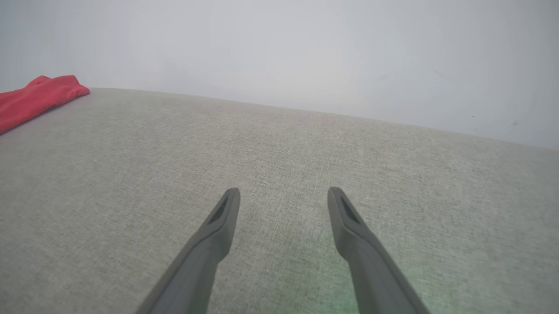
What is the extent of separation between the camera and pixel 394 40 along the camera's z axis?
334mm

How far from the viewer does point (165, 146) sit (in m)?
0.212

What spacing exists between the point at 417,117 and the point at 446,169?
0.257 m

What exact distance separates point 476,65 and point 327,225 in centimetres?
37.0

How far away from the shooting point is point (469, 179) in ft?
0.550

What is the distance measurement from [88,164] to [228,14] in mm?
344

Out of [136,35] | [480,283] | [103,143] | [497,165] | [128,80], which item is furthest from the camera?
[128,80]

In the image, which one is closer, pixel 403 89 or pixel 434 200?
pixel 434 200

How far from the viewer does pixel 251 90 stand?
0.479 m

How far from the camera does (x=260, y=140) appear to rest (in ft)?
0.708

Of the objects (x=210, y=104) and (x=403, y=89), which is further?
(x=403, y=89)

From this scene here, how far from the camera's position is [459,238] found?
12.8cm

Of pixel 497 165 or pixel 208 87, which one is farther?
pixel 208 87

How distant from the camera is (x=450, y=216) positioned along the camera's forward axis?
0.461ft

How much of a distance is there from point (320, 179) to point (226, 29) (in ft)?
1.250

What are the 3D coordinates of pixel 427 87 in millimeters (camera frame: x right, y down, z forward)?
(249, -115, 358)

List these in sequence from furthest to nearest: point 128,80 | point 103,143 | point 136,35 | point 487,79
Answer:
1. point 128,80
2. point 136,35
3. point 487,79
4. point 103,143

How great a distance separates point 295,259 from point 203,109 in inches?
8.83

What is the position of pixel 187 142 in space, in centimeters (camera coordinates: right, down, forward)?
(-9.2, -1.4, 21.6)

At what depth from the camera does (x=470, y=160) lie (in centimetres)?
18.7

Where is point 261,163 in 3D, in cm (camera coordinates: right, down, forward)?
(-1.5, 0.7, 18.6)

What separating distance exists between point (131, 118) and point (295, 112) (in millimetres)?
205

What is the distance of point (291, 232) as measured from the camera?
135 millimetres
